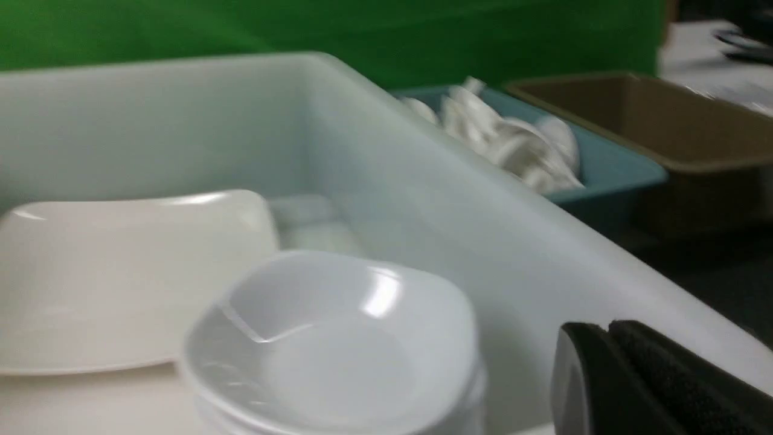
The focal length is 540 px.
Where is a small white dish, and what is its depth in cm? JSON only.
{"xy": [331, 351], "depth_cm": 27.5}
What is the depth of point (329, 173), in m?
0.585
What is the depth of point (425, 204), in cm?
38.1
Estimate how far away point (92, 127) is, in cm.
50.3
